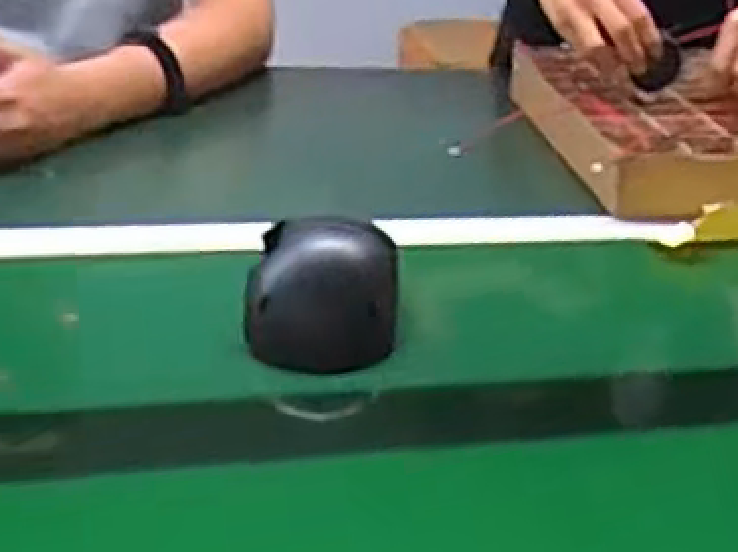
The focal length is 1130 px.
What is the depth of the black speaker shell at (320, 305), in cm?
71.2
